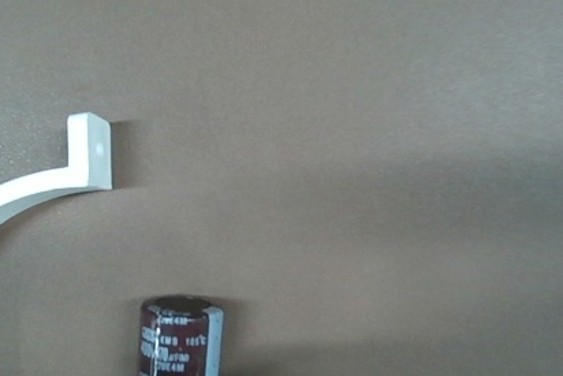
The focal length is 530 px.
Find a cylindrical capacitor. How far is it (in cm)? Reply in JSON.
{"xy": [181, 327], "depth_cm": 17.9}
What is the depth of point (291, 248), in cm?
20.2
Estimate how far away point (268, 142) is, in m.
0.198
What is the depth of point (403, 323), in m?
0.203
